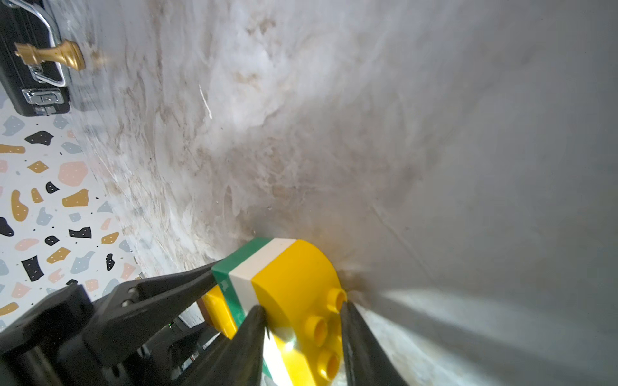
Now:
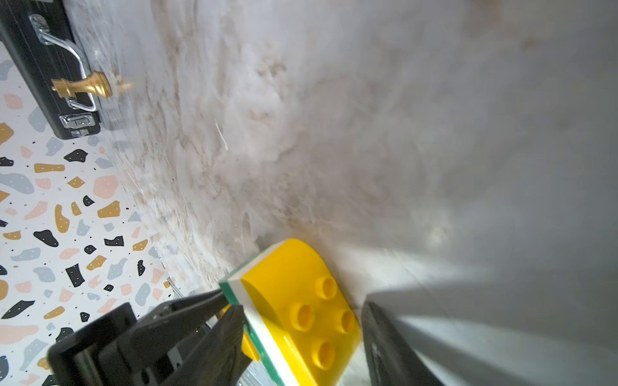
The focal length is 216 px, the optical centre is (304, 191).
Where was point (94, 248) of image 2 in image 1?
[56, 239]
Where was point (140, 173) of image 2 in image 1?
[114, 156]
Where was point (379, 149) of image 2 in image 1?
[363, 102]
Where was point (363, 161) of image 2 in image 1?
[348, 116]
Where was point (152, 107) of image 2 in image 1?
[131, 78]
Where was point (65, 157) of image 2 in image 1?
[26, 139]
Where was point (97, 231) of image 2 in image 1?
[60, 221]
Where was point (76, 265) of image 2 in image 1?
[35, 258]
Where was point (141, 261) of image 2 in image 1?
[110, 255]
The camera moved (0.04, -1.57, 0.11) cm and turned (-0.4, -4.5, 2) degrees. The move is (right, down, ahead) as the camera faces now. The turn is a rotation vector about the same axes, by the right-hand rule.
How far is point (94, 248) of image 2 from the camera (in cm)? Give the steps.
Match in image 1: (56, 239)
Lens distortion: small
With the camera's turn undone = (56, 239) rotated by (0.4, 4.5, -2) degrees = (94, 241)
Parallax in y = 241 - 248 = -7 px, too small to triangulate
Depth by eye ≈ 58.8 cm
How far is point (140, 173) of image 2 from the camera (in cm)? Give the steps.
Match in image 1: (114, 156)
Lens distortion: small
With the camera's turn undone = (114, 156) rotated by (0.4, 4.5, -2) degrees = (141, 163)
Parallax in y = 163 - 173 = -10 px
Pixels from centre = 163 - 191 = -28 px
Depth = (focal length · move down - pixels from centre · move ahead) / parallax = (216 · (-1.57) - (-28) · 0.11) / (-10) = (-339.12 - (-3.08)) / (-10) = -336.04 / (-10) = 33.6 cm
